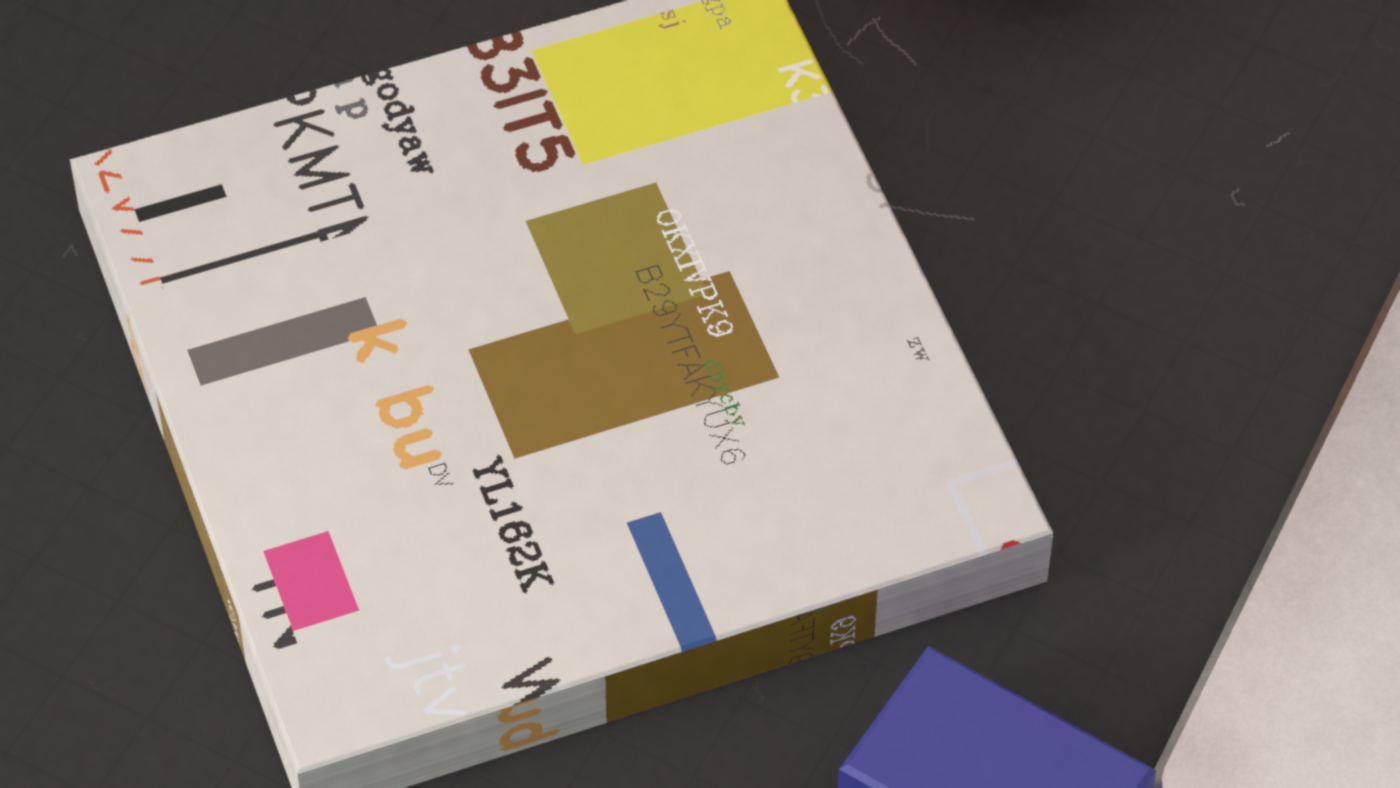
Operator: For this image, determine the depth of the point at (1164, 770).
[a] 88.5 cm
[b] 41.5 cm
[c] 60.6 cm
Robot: [a]
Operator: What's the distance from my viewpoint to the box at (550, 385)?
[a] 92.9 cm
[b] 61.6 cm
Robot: [a]
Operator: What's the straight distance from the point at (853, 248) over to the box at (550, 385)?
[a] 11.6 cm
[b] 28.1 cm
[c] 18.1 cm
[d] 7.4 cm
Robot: [d]
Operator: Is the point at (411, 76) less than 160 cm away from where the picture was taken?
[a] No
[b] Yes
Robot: [b]
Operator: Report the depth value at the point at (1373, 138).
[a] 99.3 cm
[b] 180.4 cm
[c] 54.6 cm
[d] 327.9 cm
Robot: [a]
